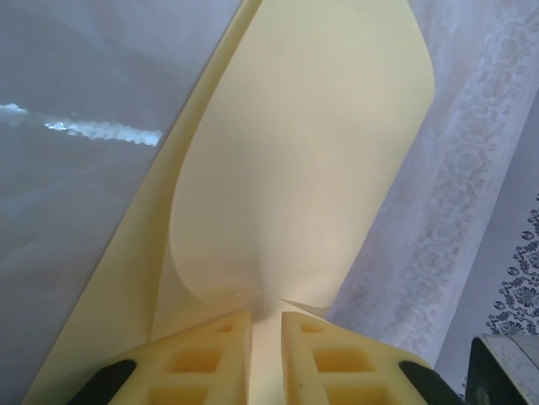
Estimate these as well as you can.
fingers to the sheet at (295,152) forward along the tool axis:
18 millimeters.
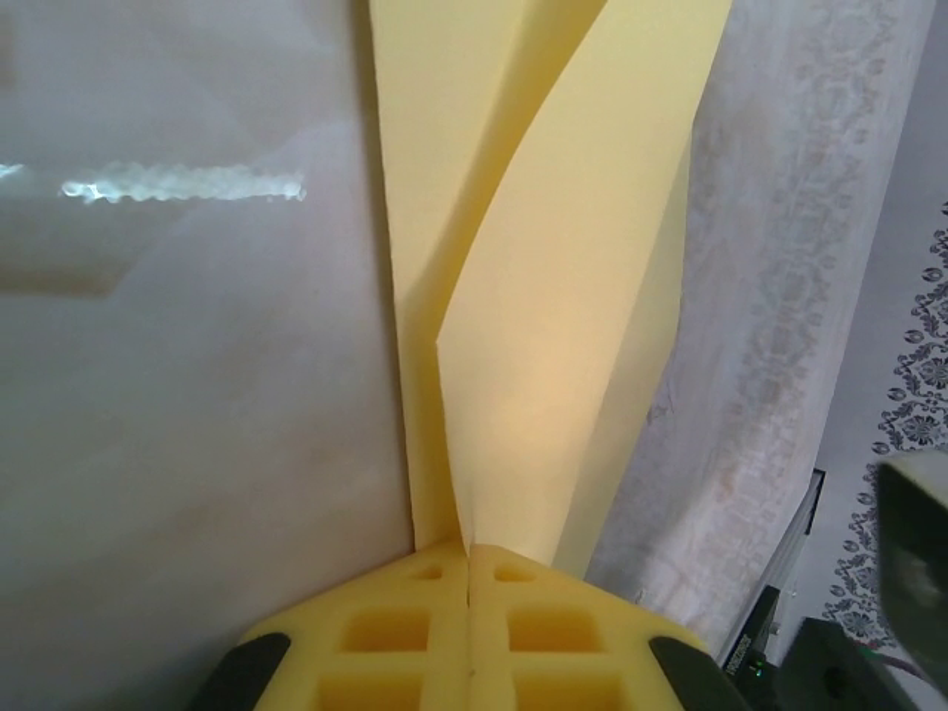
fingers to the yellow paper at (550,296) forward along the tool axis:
25 millimeters.
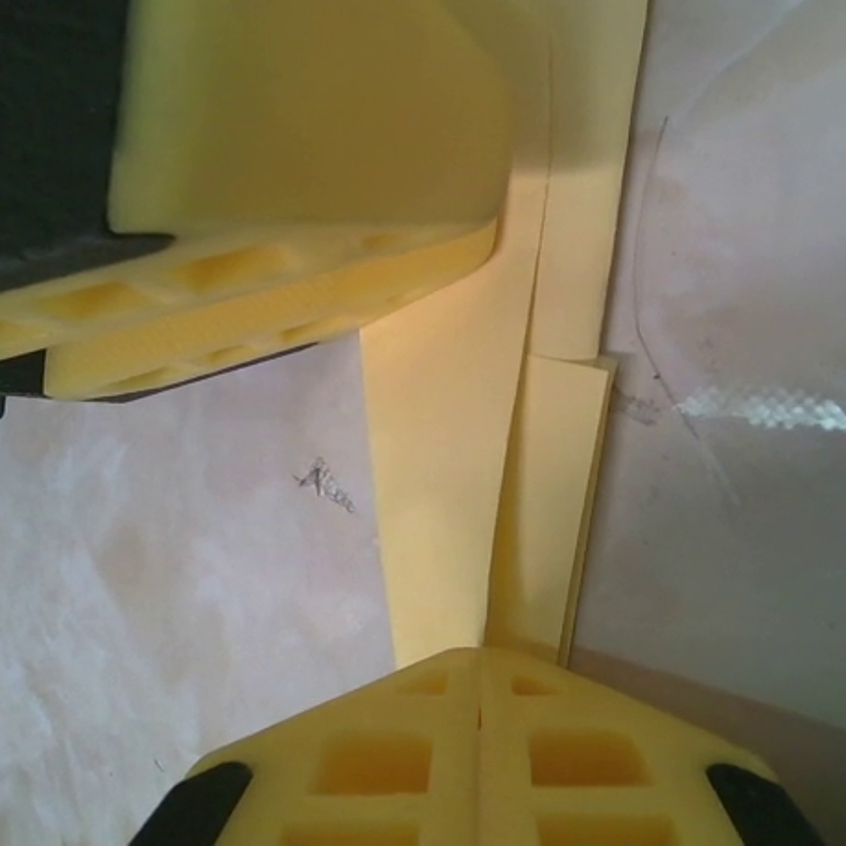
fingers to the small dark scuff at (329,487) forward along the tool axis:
35 millimeters.
